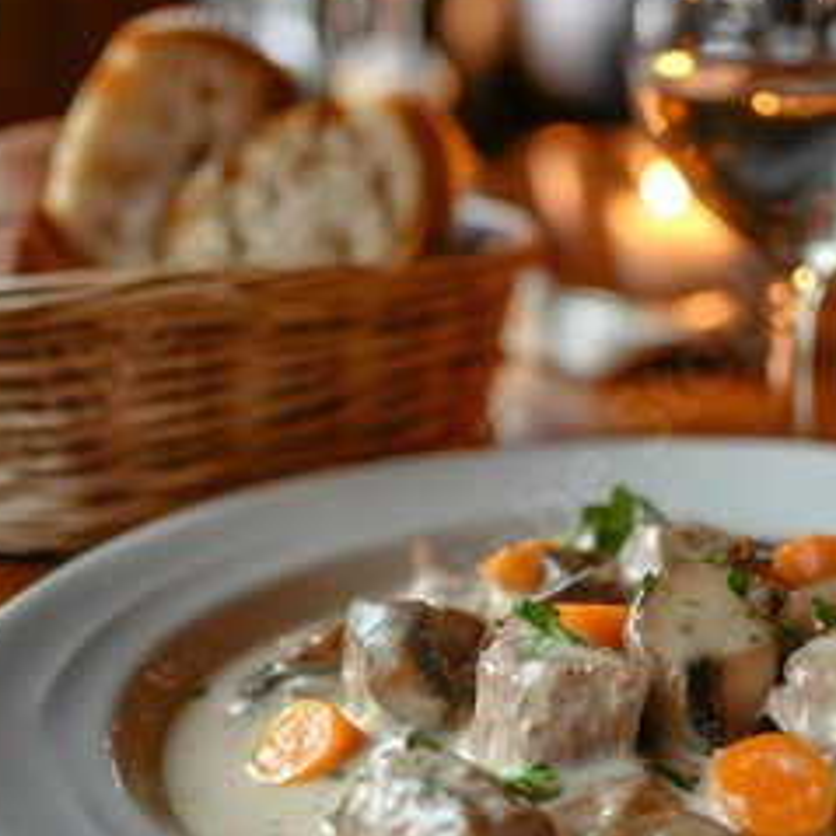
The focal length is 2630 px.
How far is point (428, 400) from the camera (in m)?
0.706
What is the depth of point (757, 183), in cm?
63.0
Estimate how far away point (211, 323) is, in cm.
63.8
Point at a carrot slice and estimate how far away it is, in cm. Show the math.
Pixel: (302, 743)
Opposite edges: (250, 767), (351, 722)
Size in pixels = √((351 - 250)² + (767 - 722)²) = 111 px
Real size ≈ 2.2 cm
Distance from the camera = focal length · real size / size in pixels = 2630 · 2.2 / 111 = 52.1 cm
